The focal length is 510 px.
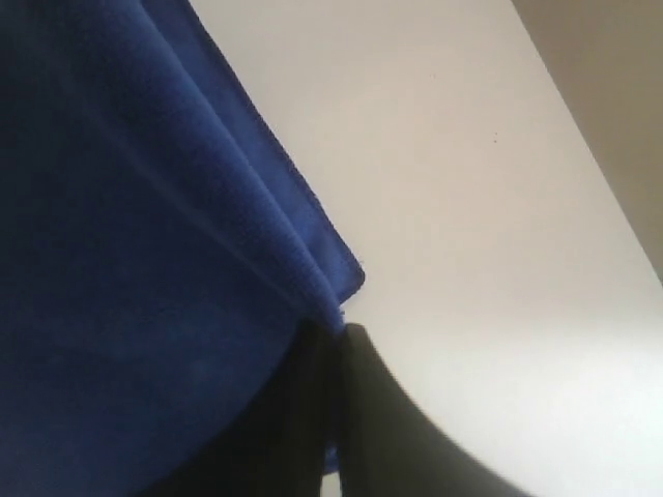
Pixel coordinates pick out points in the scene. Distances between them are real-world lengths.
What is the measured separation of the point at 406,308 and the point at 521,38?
0.793 ft

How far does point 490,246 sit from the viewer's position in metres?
0.33

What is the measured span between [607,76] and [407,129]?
7.29 inches

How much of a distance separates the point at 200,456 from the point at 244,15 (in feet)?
0.84

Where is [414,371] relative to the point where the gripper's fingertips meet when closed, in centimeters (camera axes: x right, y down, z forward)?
(4.7, 4.8, 16.3)

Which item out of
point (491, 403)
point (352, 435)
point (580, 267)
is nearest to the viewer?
point (352, 435)

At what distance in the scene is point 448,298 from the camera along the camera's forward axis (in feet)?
1.00

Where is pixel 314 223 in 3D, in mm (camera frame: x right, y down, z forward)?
(-8, -2, 254)

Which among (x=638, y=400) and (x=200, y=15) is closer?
(x=200, y=15)

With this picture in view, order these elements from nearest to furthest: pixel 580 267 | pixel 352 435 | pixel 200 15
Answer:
1. pixel 352 435
2. pixel 200 15
3. pixel 580 267

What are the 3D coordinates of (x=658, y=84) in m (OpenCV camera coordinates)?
(0.236, -0.102, 0.371)

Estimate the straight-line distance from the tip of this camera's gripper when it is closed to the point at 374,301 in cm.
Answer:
16.1

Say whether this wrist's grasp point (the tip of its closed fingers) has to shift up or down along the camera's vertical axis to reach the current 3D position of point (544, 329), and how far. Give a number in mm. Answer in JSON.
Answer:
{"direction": "down", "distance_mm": 37}

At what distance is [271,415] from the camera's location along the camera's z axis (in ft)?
0.26

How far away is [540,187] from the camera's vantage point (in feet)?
1.21

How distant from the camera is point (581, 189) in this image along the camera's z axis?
39.4cm

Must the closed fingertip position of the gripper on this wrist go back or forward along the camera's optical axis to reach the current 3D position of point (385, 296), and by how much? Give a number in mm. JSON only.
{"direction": "forward", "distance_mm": 164}

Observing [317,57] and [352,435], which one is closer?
[352,435]

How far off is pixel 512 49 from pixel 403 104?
4.96 inches

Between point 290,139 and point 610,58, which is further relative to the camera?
point 610,58

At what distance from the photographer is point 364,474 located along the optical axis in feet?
0.21

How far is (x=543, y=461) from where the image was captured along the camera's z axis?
0.32 meters

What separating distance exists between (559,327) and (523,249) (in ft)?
0.19

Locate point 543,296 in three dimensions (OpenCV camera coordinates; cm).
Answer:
(14.4, 4.8, 34.7)

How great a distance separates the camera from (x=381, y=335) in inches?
10.91

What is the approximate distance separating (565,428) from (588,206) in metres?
0.17

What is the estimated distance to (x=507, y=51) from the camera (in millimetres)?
383
